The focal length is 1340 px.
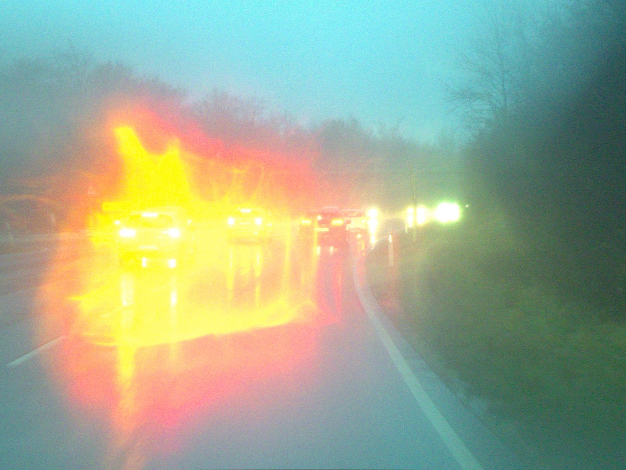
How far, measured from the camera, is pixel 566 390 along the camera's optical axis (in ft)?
39.7

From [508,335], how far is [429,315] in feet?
10.6

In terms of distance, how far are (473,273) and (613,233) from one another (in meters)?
5.01

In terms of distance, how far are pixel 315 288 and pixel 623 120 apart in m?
20.0

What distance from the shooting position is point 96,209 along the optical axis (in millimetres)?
74729

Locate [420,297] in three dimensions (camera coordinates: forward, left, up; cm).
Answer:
(2555, -204, -119)

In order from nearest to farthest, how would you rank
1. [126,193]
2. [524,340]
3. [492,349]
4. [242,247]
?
1. [492,349]
2. [524,340]
3. [242,247]
4. [126,193]

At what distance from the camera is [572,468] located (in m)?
8.94

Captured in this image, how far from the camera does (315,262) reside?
47.2 metres

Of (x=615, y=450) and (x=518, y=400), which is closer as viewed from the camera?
(x=615, y=450)

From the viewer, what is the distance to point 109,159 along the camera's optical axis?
74625 mm

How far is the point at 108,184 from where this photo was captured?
246ft

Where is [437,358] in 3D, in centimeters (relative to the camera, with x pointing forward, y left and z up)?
(1548, -143, -141)

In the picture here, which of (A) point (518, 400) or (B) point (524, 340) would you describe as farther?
(B) point (524, 340)

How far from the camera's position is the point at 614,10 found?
26.9 meters

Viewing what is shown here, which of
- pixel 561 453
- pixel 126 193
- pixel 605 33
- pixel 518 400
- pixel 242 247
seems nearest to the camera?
pixel 561 453

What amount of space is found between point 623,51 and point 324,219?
2042 cm

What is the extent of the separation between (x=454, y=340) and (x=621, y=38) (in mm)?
12950

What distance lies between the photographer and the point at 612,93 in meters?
28.6

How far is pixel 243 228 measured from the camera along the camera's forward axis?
59458 mm

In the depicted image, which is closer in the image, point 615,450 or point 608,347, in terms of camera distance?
point 615,450

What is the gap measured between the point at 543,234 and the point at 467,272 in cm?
258

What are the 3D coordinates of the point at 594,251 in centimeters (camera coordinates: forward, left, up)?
(2983, -626, -36)
